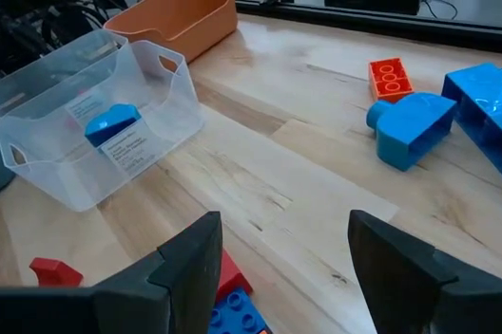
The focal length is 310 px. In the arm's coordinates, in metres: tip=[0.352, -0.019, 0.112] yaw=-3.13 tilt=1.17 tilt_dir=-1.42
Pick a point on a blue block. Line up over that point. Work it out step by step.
Blue block: pixel (409, 122)
Going straight down, the gripper lands at: (330, 332)
Offset right in the picture ≈ 0.090 m
Offset up in the picture ≈ 0.137 m
Picture right, in the arm's axes = (cos(yaw), sin(yaw)) = (cos(-3.13), sin(-3.13)) = (-1.000, -0.012)
Picture up, in the arm's axes = (-sin(yaw), cos(yaw)) = (0.012, -1.000)
Move = offset right * picture right + offset up * picture up = 0.090 * (-1.000, -0.012) + 0.137 * (0.012, -1.000) = (-0.088, -0.138) m
Goal = tip + move = (0.352, -0.019) + (-0.088, -0.138) = (0.264, -0.157) m
Length of the move = sqrt((-0.088)^2 + (-0.138)^2) = 0.164 m
Lined up before the move (within 0.02 m)? 0.164 >= 0.02, so no
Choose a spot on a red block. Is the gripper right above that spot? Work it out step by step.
Red block: pixel (54, 271)
Going straight down, the gripper lands at: (330, 332)
Offset right in the picture ≈ -0.203 m
Offset up in the picture ≈ 0.051 m
Picture right, in the arm's axes = (cos(yaw), sin(yaw)) = (cos(-3.13), sin(-3.13)) = (-1.000, -0.012)
Picture up, in the arm's axes = (-sin(yaw), cos(yaw)) = (0.012, -1.000)
Move = offset right * picture right + offset up * picture up = -0.203 * (-1.000, -0.012) + 0.051 * (0.012, -1.000) = (0.204, -0.049) m
Goal = tip + move = (0.352, -0.019) + (0.204, -0.049) = (0.556, -0.068) m
Length of the move = sqrt(0.204^2 + (-0.049)^2) = 0.210 m
Lined up (within 0.02 m)? 0.210 >= 0.02, so no
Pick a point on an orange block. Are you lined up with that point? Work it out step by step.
Orange block: pixel (388, 77)
Going straight down, the gripper lands at: (330, 332)
Offset right in the picture ≈ 0.099 m
Offset up in the picture ≈ 0.224 m
Picture right, in the arm's axes = (cos(yaw), sin(yaw)) = (cos(-3.13), sin(-3.13)) = (-1.000, -0.012)
Picture up, in the arm's axes = (-sin(yaw), cos(yaw)) = (0.012, -1.000)
Move = offset right * picture right + offset up * picture up = 0.099 * (-1.000, -0.012) + 0.224 * (0.012, -1.000) = (-0.096, -0.225) m
Goal = tip + move = (0.352, -0.019) + (-0.096, -0.225) = (0.256, -0.244) m
Length of the move = sqrt((-0.096)^2 + (-0.225)^2) = 0.245 m
Lined up (within 0.02 m)? 0.245 >= 0.02, so no
